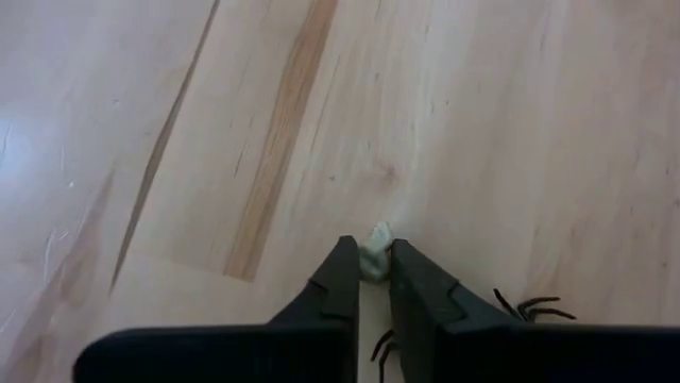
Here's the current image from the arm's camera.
> What's the spatial distance between point (395,160) and the small pale trinket seen at (374,255)? Roughly is fine. Tell me briefly.
Approximately 0.03 meters.
> What distance is the small pale trinket seen at (374,255) from the camera at? Roughly is fine. Answer in a sentence.
It's 0.11 meters away.
> Roughly how far is point (129,199) from point (176,86) in the actual scene? Roughly is fine. Tell me briefly.
Around 0.04 meters, point to point.
